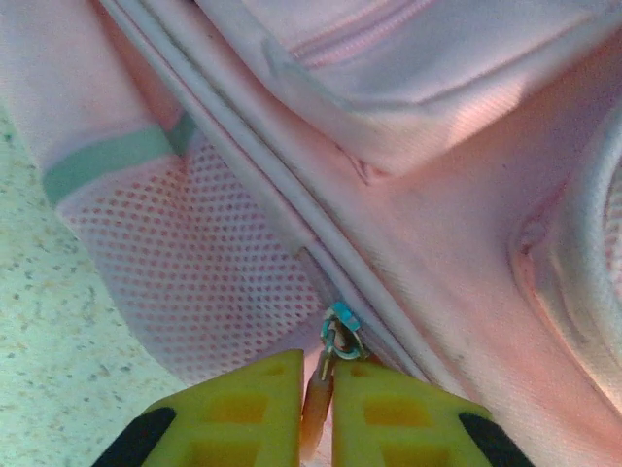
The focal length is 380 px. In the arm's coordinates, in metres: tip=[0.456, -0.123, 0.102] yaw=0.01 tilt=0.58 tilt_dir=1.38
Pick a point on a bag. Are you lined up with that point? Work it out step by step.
Bag: pixel (225, 271)
Where the gripper would land: (316, 372)
Offset right in the image ≈ -0.024 m
Offset up in the image ≈ 0.024 m
Image right, in the arm's axes = (cos(yaw), sin(yaw)) = (cos(0.01), sin(0.01)) = (1.000, 0.010)
Image up, in the arm's axes = (-sin(yaw), cos(yaw)) = (-0.010, 1.000)
Move = offset right · image right + offset up · image up = -0.024 · (1.000, 0.010) + 0.024 · (-0.010, 1.000) = (-0.024, 0.024) m
New position = tip + move = (0.456, -0.123) + (-0.024, 0.024) = (0.432, -0.099) m
Distance to move = √((-0.024)² + 0.024²) = 0.034 m
Lined up (within 0.02 m)? 0.034 ≥ 0.02, so no
